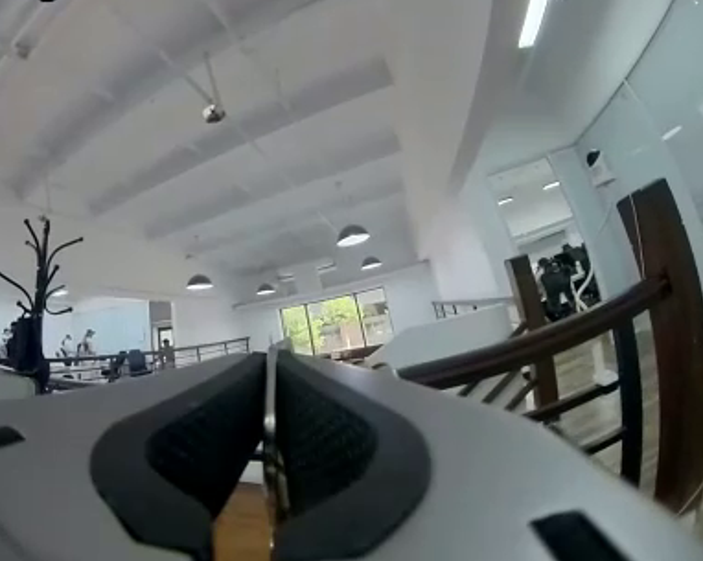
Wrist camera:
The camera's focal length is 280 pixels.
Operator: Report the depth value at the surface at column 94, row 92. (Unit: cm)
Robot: 165.7cm
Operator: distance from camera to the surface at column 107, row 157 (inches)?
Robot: 104.1in
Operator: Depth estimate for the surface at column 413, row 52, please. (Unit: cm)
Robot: 196.5cm
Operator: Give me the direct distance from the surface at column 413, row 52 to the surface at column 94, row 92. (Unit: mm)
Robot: 3292mm
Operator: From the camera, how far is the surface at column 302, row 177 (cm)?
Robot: 454.6cm
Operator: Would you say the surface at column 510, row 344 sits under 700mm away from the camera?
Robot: no
